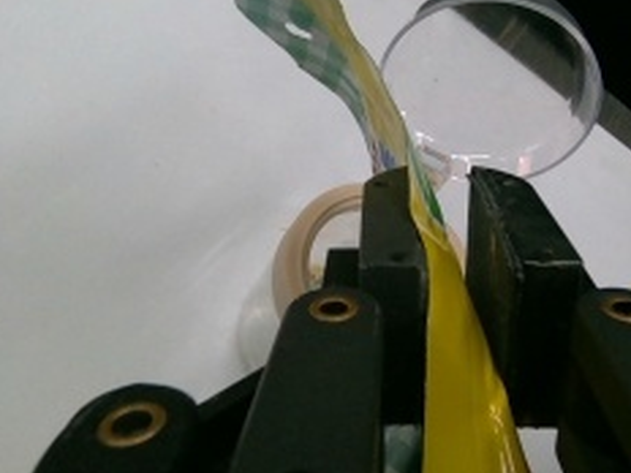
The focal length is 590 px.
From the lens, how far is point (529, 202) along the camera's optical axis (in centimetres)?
9.4

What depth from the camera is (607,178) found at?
41.7cm

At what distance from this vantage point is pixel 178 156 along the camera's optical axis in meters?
0.325

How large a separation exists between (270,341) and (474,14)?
182mm

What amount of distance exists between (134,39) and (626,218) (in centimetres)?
34.9

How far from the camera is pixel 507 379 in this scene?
83 mm

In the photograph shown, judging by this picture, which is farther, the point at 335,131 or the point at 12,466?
the point at 335,131

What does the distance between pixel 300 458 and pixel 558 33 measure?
174 mm

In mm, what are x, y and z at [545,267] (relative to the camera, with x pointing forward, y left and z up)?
(76, -31, -4)

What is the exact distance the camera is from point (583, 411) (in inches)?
2.91

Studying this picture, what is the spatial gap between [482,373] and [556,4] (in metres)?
0.145

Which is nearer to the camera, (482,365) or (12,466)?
(482,365)

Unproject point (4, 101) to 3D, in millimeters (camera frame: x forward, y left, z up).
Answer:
(309, 154, 67)

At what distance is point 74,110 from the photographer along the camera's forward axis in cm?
31.9

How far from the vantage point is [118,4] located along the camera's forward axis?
1.162 feet

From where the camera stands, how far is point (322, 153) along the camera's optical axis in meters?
0.353

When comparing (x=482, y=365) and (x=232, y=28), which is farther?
(x=232, y=28)

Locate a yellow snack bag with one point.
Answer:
(447, 333)
